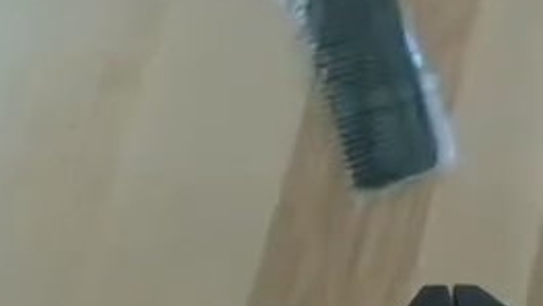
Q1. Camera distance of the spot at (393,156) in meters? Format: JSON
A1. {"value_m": 0.195}

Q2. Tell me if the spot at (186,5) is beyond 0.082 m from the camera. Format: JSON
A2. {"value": true}

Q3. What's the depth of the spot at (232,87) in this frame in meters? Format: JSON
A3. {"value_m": 0.186}

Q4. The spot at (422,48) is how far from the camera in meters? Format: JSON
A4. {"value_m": 0.202}

